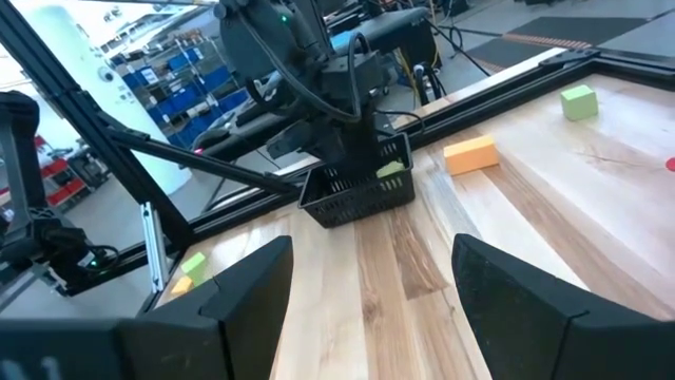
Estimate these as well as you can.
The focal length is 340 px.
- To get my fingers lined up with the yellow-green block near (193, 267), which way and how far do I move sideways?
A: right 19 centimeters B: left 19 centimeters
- B
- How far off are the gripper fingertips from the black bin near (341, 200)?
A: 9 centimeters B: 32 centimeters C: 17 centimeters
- B
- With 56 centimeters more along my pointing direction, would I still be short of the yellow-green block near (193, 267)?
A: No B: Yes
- A
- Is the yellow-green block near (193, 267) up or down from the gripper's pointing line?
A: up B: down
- B
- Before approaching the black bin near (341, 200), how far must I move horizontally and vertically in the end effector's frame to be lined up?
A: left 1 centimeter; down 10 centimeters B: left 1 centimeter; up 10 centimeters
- A
